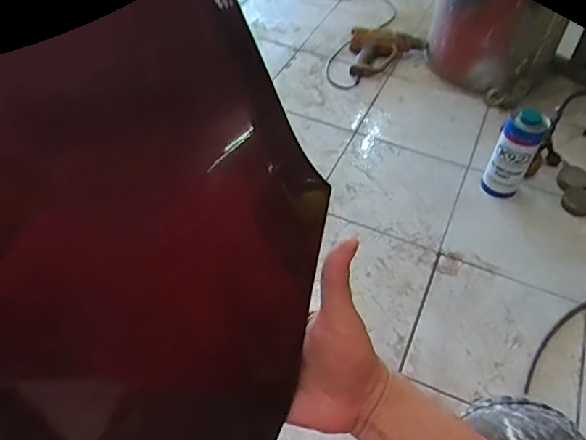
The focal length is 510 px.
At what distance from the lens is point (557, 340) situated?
0.95 meters

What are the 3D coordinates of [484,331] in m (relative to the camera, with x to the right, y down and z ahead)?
(0.359, 0.209, 0.965)

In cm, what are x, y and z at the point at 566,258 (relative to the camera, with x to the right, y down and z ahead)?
(56.0, 8.0, 105.3)

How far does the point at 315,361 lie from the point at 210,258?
0.24 metres

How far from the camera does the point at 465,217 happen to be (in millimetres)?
1137

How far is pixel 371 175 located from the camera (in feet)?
3.98

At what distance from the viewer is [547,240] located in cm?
108.3

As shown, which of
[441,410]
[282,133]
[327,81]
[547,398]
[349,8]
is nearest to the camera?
[282,133]

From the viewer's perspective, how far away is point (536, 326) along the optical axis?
1.03 metres

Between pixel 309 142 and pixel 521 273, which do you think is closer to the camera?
pixel 521 273

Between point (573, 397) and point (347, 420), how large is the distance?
0.70 metres

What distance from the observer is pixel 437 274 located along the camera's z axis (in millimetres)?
1040

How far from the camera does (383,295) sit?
100.5 centimetres

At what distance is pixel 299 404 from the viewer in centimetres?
39.5

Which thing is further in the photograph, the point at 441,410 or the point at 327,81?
the point at 327,81

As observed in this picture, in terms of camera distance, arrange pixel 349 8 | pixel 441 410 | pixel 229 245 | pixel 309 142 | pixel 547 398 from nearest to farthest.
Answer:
pixel 441 410 < pixel 229 245 < pixel 547 398 < pixel 309 142 < pixel 349 8

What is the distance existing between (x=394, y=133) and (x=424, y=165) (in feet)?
0.44

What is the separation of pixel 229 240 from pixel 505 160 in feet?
2.56

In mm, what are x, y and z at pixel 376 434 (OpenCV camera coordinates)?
(62, 159, 381)

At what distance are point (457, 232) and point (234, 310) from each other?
26.47 inches

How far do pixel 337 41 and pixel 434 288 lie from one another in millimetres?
895

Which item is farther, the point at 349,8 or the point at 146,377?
the point at 349,8

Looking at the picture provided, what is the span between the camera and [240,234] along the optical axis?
1.859 ft
